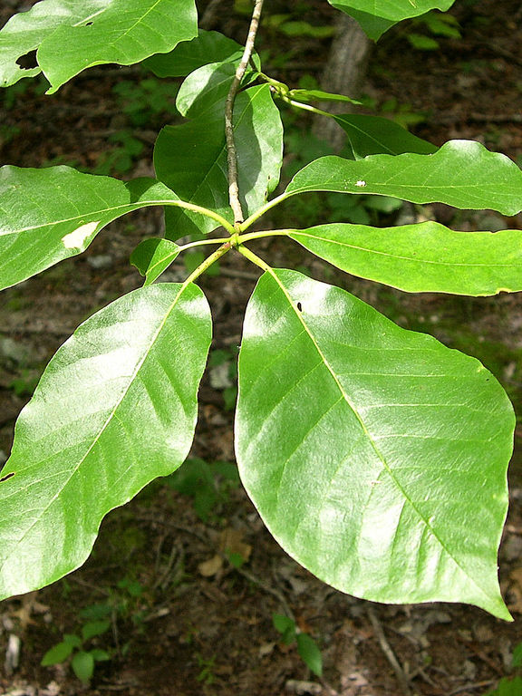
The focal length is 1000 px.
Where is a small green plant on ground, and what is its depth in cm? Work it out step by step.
Location: (205, 484)
Edge pixels: (167, 482), (236, 486)
Size in the image = √((236 - 167)² + (486 - 482)²) = 69 px
Real size ≈ 10.0 cm
Depth = focal length · real size / size in the image = 1000 · 10.0 / 69 = 144.9 cm
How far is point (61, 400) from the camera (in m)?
0.66
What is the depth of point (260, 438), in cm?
63.5
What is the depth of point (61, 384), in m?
0.66
